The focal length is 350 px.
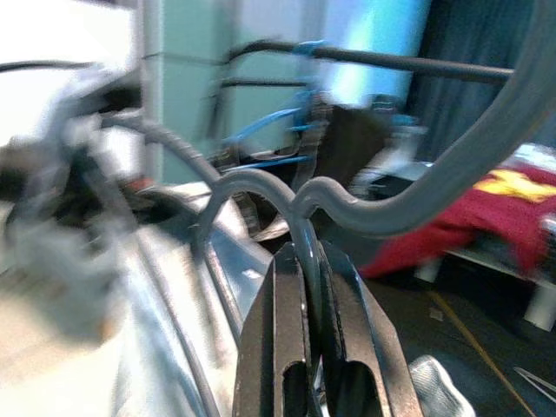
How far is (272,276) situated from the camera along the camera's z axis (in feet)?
0.266

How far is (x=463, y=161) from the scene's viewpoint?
0.063 m

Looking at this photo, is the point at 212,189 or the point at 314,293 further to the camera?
the point at 212,189

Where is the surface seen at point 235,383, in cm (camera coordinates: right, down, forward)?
(-0.8, 3.3, 6.4)

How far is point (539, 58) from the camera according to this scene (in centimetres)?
6.4

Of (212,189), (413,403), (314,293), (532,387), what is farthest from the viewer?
(532,387)

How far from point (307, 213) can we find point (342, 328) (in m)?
0.028

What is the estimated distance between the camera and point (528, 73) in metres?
0.064

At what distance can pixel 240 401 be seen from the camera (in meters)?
0.061

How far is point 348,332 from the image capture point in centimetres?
6.8

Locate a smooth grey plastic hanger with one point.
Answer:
[373,214]

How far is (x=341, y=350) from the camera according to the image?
0.066m

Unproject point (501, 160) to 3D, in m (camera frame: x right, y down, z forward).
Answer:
(0.041, -0.008, 0.065)

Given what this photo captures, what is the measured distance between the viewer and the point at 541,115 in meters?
0.064

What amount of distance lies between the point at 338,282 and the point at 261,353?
23 mm

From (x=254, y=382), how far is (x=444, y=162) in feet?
0.172

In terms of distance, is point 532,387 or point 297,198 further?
point 532,387
